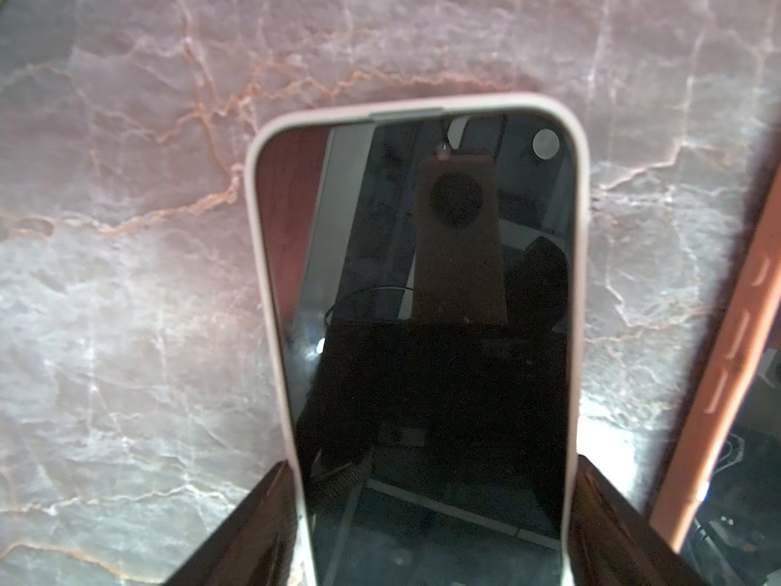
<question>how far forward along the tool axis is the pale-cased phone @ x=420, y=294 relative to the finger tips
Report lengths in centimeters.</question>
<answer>0.9 cm</answer>
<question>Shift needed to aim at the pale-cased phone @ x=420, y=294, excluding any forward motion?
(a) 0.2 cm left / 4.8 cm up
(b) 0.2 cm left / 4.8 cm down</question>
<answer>a</answer>
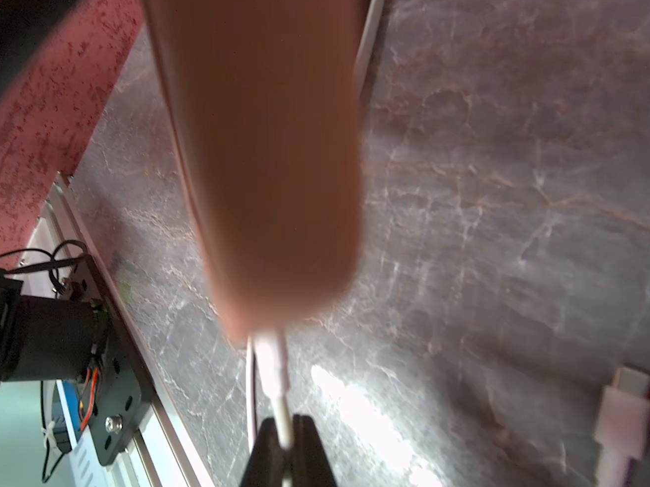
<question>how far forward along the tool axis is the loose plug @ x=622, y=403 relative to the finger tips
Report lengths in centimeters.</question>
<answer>1.0 cm</answer>
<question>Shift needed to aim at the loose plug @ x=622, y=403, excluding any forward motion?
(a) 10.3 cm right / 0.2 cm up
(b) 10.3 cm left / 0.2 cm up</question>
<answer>a</answer>
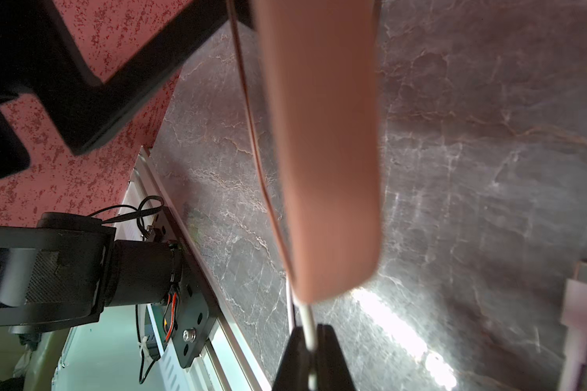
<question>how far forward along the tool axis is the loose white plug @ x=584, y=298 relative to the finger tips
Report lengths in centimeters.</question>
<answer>0.9 cm</answer>
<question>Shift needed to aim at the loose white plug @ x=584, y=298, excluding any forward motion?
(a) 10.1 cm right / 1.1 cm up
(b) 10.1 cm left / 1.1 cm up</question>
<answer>a</answer>
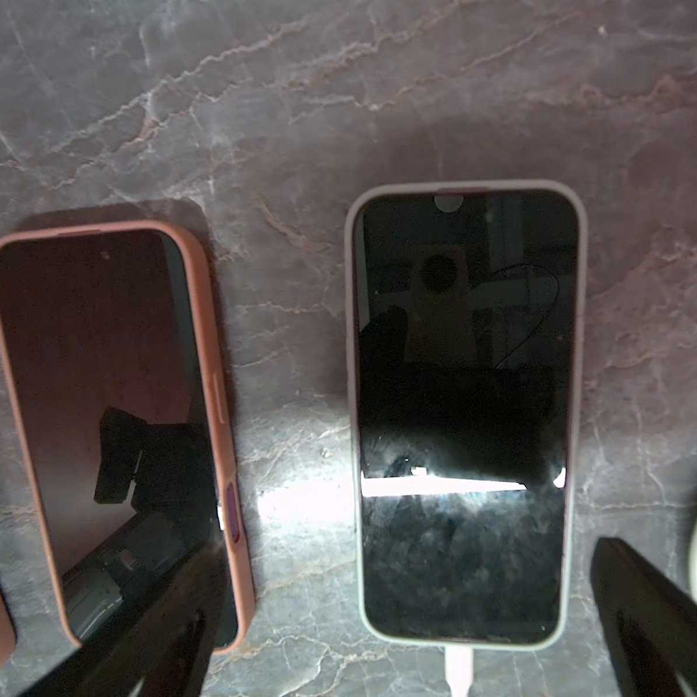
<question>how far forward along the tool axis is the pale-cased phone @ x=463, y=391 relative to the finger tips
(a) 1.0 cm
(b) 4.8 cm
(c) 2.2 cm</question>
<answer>b</answer>
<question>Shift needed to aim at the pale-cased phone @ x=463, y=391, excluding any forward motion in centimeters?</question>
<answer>1.9 cm right / 1.6 cm up</answer>
